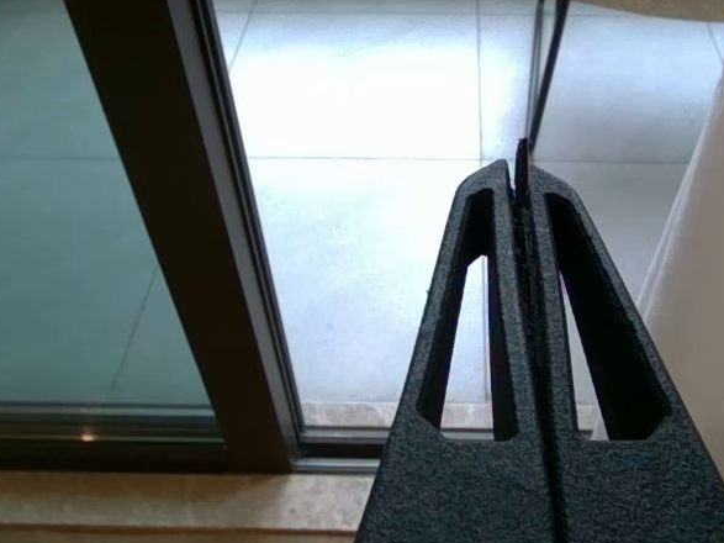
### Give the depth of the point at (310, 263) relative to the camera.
152.4 centimeters.

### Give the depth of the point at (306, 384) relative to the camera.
134.8 centimeters.

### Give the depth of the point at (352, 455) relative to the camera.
122.4 centimeters.

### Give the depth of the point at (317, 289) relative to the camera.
148.1 centimeters.

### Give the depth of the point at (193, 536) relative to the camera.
113.0 centimeters.

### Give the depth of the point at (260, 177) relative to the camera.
167.9 centimeters.

